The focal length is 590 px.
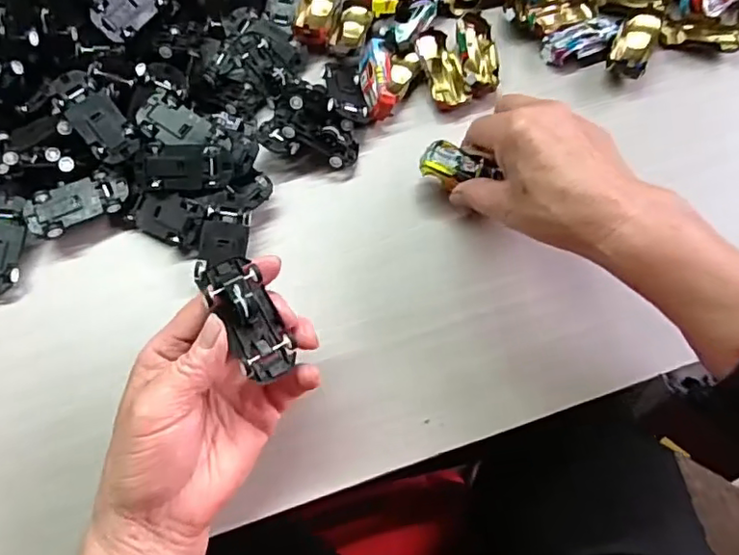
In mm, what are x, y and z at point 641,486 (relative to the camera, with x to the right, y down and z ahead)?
(212, 161, 486)

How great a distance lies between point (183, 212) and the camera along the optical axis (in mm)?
382

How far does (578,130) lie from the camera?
0.328 meters

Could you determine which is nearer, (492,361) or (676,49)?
(492,361)

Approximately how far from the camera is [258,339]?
0.300 meters

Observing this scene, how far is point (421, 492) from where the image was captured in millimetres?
655

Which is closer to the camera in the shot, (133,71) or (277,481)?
(277,481)

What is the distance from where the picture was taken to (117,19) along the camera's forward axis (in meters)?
0.387

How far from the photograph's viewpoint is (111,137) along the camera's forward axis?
0.376m

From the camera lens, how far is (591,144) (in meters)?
0.328

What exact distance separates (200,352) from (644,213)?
9.18 inches

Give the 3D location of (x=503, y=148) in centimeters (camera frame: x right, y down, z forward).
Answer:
(7.6, -7.4, 33.2)

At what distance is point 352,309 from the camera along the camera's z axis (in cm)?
39.1

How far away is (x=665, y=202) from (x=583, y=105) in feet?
0.542

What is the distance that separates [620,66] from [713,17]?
10.4cm

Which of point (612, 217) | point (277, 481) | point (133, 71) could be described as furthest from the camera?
point (133, 71)

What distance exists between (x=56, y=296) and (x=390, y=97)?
26.3cm

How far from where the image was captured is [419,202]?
419 millimetres

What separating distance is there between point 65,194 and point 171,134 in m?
0.080

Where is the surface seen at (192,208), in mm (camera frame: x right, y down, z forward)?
(-117, -46, 382)

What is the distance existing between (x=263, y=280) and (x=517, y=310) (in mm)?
177

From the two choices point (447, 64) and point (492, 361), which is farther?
point (447, 64)

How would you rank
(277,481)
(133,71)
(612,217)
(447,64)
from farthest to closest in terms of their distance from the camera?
(447,64), (133,71), (277,481), (612,217)
